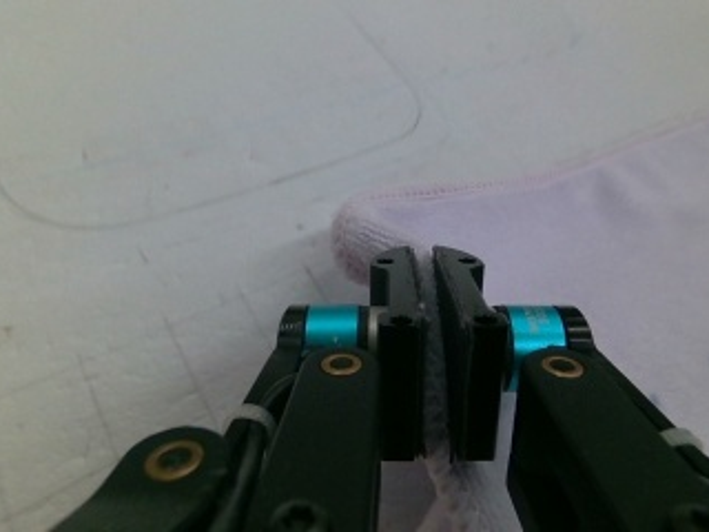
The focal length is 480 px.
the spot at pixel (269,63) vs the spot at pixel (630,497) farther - the spot at pixel (269,63)
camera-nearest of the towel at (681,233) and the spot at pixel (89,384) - the spot at pixel (89,384)
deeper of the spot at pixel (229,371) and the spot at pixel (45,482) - the spot at pixel (229,371)
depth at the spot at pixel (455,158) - 18.0 centimetres
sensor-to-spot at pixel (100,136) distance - 14.8 centimetres
